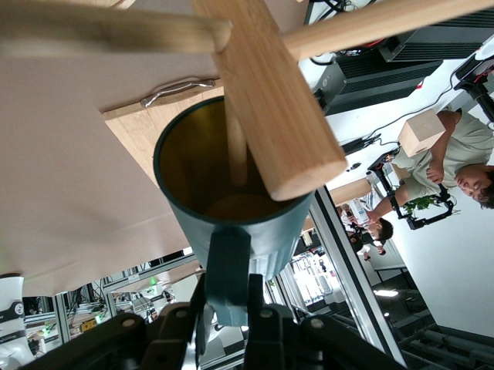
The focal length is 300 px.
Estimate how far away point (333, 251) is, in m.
0.534
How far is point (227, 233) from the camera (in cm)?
12.6
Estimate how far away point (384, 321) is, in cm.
49.4
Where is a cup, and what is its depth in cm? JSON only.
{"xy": [241, 233], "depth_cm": 12.7}
